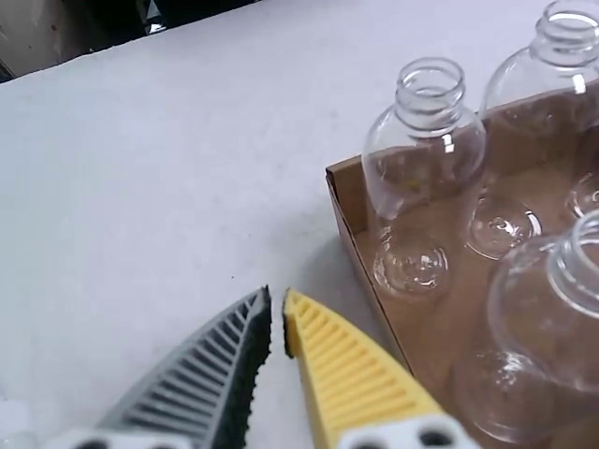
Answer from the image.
From the viewpoint of this shot, is the spot at (121, 86) under 90 cm away? True or false?
true
Between the spot at (182, 181) and the spot at (20, 50), how much farther out is the latter?
62.2 cm
Of the spot at (197, 204) and the spot at (494, 373), which has the smaller depth?
the spot at (494, 373)
Looking at this photo, what's the depth of the spot at (155, 91)?
35.6 cm
Checking: how far is the spot at (121, 86) from the spot at (20, 50)?
75.0 cm
